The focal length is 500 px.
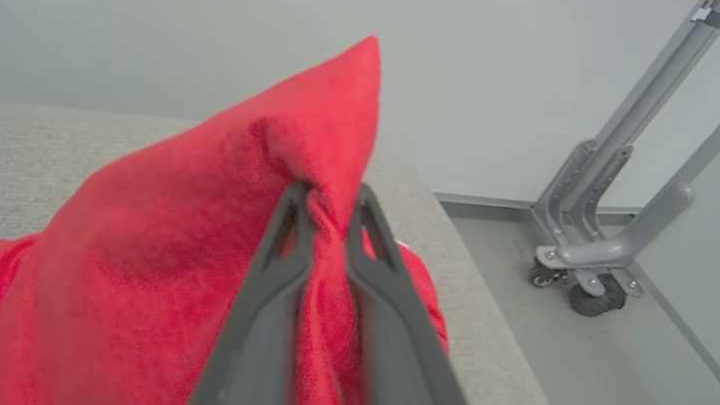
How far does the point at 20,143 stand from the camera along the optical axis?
291mm

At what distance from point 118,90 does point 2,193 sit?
42.9cm

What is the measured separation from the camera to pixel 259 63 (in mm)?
668

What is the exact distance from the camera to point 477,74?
30.43 inches

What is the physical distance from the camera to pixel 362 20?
0.67 meters

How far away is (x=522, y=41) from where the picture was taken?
740 millimetres

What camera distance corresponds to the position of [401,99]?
29.96 inches

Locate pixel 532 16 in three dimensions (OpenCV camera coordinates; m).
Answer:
(0.251, -0.271, 0.708)

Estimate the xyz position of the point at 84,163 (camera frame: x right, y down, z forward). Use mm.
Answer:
(-173, -24, 298)

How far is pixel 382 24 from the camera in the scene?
676mm

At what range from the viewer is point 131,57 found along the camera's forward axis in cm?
61.1

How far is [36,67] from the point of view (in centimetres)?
58.7

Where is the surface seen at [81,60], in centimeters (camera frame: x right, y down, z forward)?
(-35.6, -18.2, 59.7)

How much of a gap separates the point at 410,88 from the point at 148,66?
382 mm
